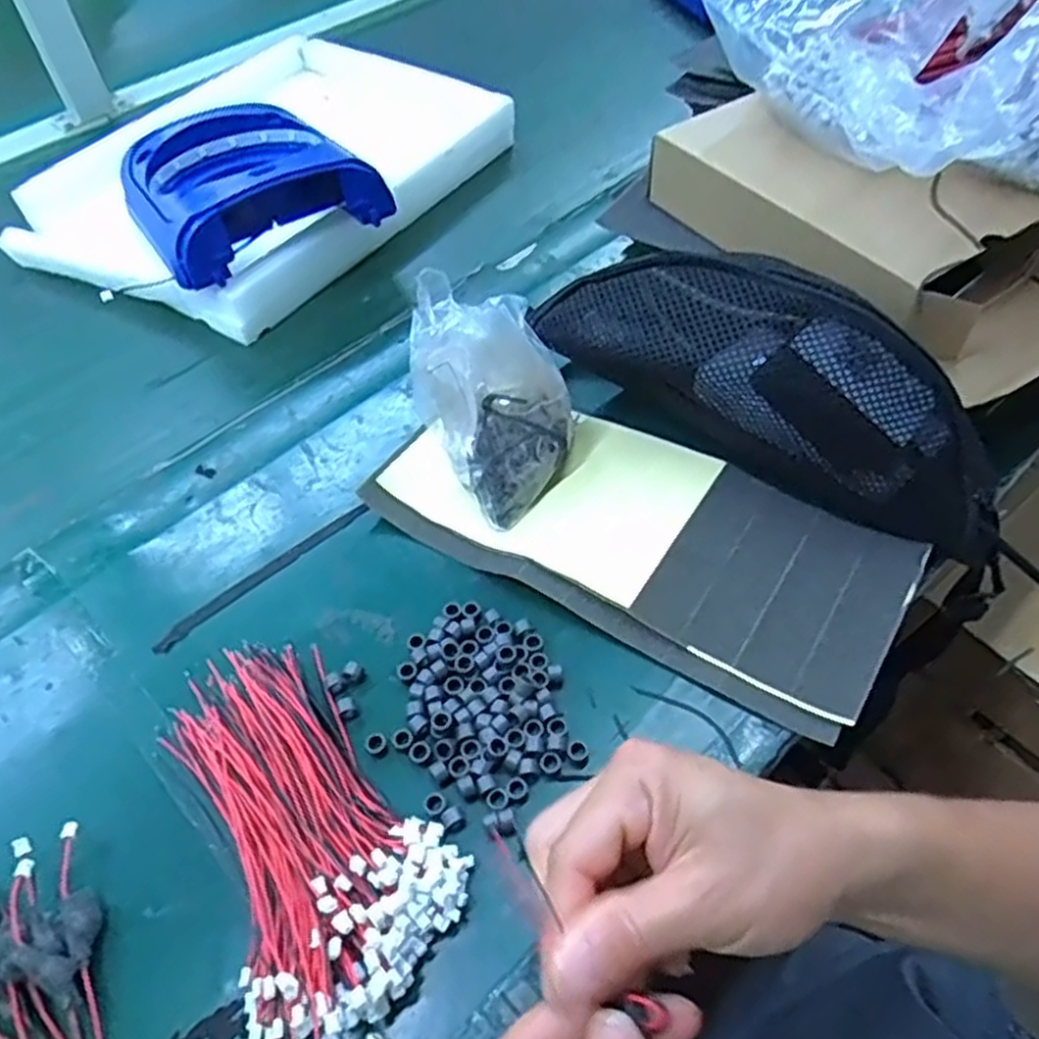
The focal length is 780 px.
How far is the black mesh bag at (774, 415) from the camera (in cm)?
44.7
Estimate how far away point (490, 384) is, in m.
0.422
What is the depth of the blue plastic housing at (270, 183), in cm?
62.1
